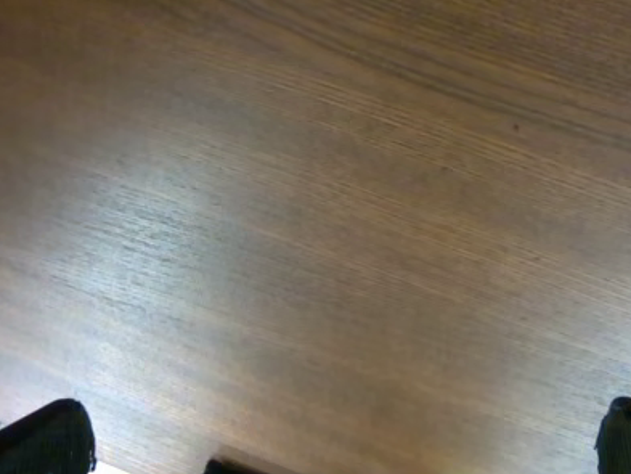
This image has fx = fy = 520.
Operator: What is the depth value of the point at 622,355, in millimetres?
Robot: Roughly 276 mm.
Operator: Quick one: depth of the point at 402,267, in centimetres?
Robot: Roughly 29.1 cm.
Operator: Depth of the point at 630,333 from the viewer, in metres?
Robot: That's 0.268 m.
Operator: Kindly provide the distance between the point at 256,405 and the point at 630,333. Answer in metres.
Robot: 0.246 m
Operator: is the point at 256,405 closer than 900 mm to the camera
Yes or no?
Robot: Yes
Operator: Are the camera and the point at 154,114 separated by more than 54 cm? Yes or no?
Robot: No
